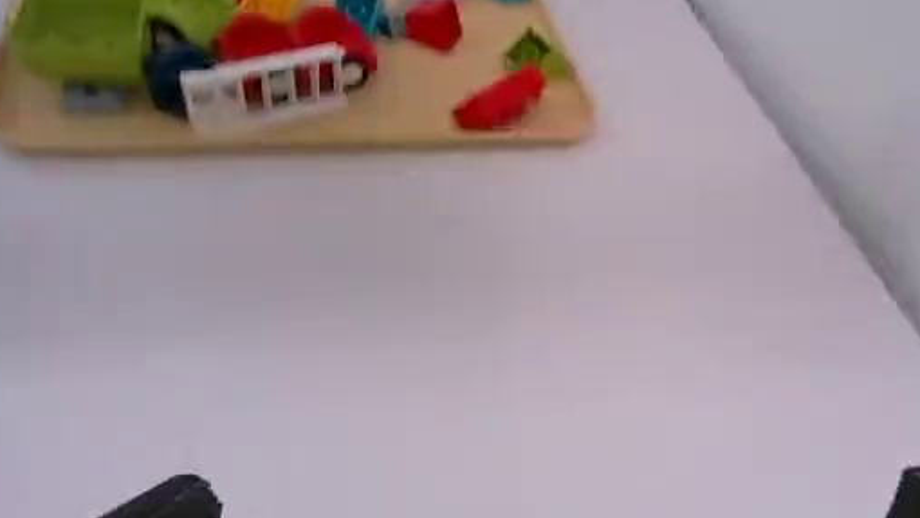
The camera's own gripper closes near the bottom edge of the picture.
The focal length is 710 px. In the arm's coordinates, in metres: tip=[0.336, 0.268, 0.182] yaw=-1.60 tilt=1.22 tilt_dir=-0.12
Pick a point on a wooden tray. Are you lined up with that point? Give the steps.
Wooden tray: at (399, 109)
Going straight down, the gripper lands: below the image
Offset right in the image ≈ -0.060 m
Offset up in the image ≈ 0.366 m
Image right, in the arm's axes = (cos(yaw), sin(yaw)) = (cos(-1.60), sin(-1.60)) = (-0.029, -1.000)
Image up, in the arm's axes = (-sin(yaw), cos(yaw)) = (1.000, -0.029)
Move = offset right × image right + offset up × image up = -0.060 × (-0.029, -1.000) + 0.366 × (1.000, -0.029) = (0.368, 0.049) m
Goal = tip + move = (0.336, 0.268) + (0.368, 0.049) = (0.704, 0.317) m
Distance to move = √(0.368² + 0.049²) = 0.371 m
Lined up (within 0.02 m)? 0.371 ≥ 0.02, so no
